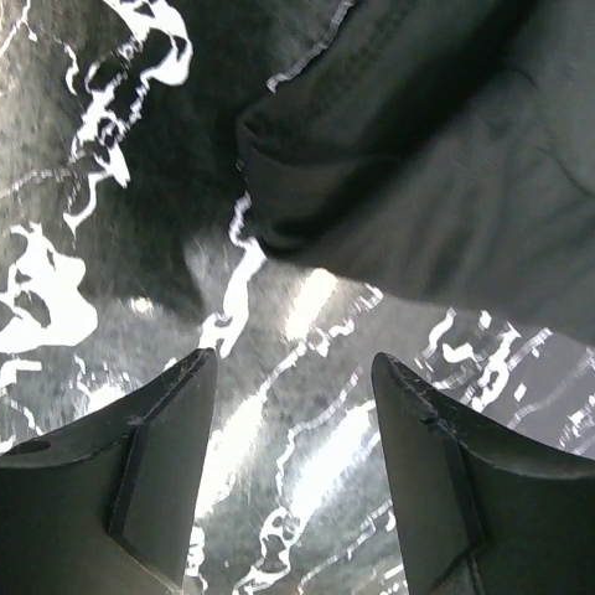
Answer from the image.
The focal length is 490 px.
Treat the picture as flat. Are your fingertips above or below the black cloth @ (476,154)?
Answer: below
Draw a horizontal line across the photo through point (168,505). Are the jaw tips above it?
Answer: yes
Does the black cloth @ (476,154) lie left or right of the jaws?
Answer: right
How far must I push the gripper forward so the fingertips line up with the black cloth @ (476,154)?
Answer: 56 mm
